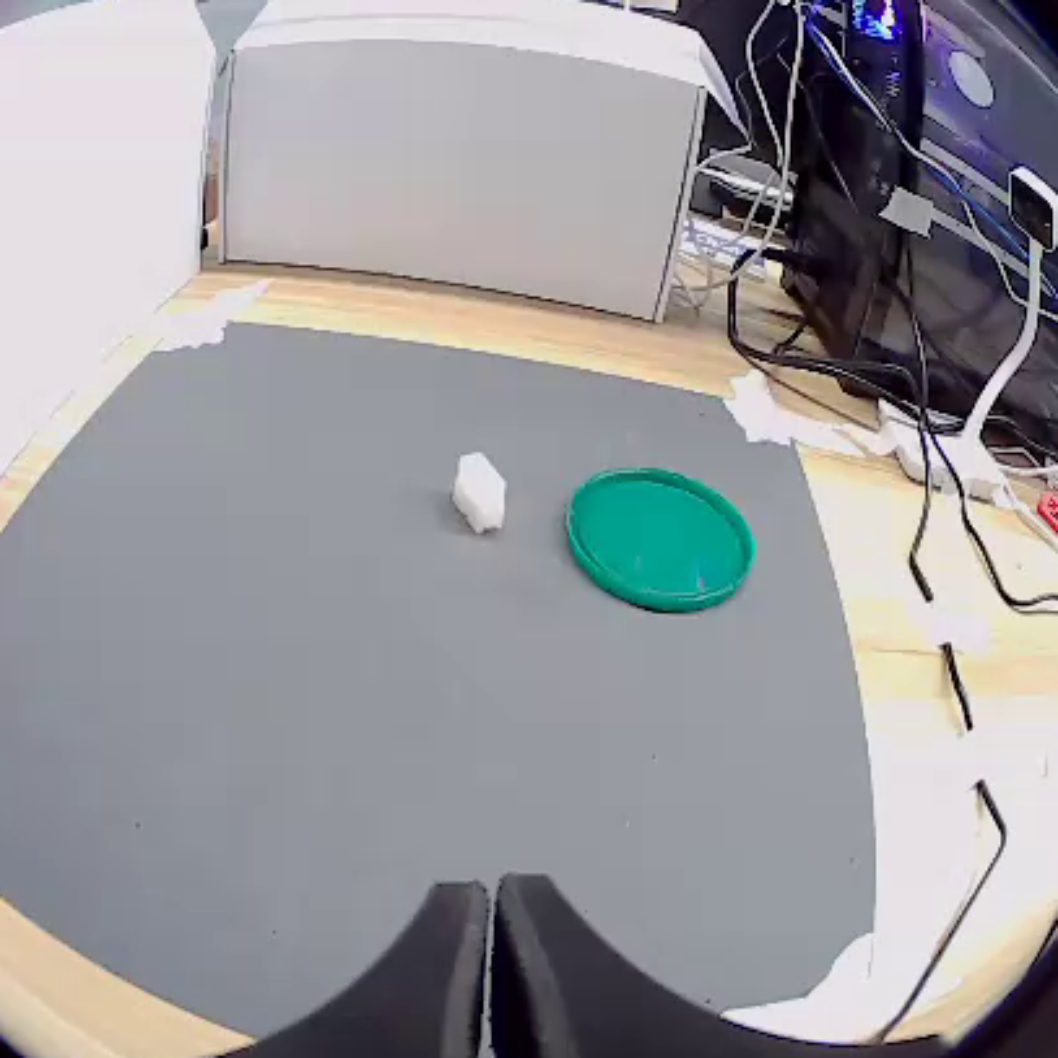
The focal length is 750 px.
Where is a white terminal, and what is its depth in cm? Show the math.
Pixel: (477, 492)
Edge pixels: (479, 453), (479, 534)
Apparent size = 534 − 453 = 81 px
True size ≈ 3.4 cm
Distance = focal length × true size ÷ apparent size = 750 × 3.4 ÷ 81 = 31.5 cm
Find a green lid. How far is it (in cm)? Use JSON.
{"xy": [658, 536], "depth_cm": 31.8}
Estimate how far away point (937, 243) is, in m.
0.38
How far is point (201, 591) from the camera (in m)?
0.27
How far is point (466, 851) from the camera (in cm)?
19.9
